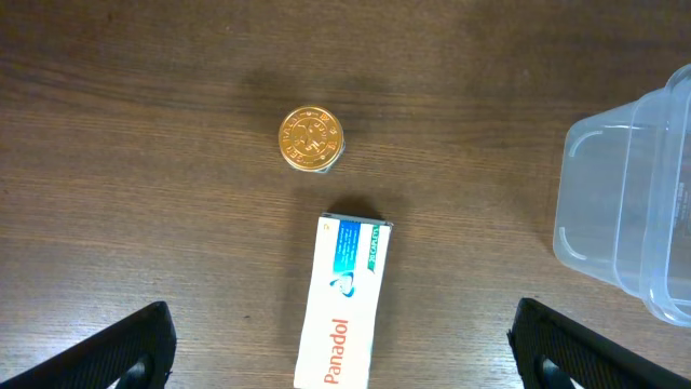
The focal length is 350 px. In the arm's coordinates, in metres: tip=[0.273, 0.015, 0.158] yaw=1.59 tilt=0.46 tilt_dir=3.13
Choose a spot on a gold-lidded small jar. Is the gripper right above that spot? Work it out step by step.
Gold-lidded small jar: at (310, 131)
Spot straight below the gripper: (341, 248)
Error right in the picture ≈ -0.021 m
Error up in the picture ≈ 0.073 m
Picture right, in the arm's axes = (cos(yaw), sin(yaw)) = (cos(1.59), sin(1.59)) = (-0.019, 1.000)
Picture up, in the arm's axes = (-sin(yaw), cos(yaw)) = (-1.000, -0.019)
Move = error right · picture right + error up · picture up = -0.021 · (-0.019, 1.000) + 0.073 · (-1.000, -0.019) = (-0.073, -0.022) m
Goal = tip + move = (0.273, 0.015) + (-0.073, -0.022) = (0.200, -0.007) m
Length of the move = √((-0.073)² + (-0.022)²) = 0.076 m
Lined up (within 0.02 m)? 0.076 ≥ 0.02, so no
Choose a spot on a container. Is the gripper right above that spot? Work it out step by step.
Container: at (622, 225)
Spot straight below the gripper: (341, 248)
Error right in the picture ≈ 0.163 m
Error up in the picture ≈ 0.020 m
Picture right, in the arm's axes = (cos(yaw), sin(yaw)) = (cos(1.59), sin(1.59)) = (-0.019, 1.000)
Picture up, in the arm's axes = (-sin(yaw), cos(yaw)) = (-1.000, -0.019)
Move = error right · picture right + error up · picture up = 0.163 · (-0.019, 1.000) + 0.020 · (-1.000, -0.019) = (-0.023, 0.163) m
Goal = tip + move = (0.273, 0.015) + (-0.023, 0.163) = (0.250, 0.178) m
Length of the move = √((-0.023)² + 0.163²) = 0.165 m
Lined up (within 0.02 m)? 0.165 ≥ 0.02, so no
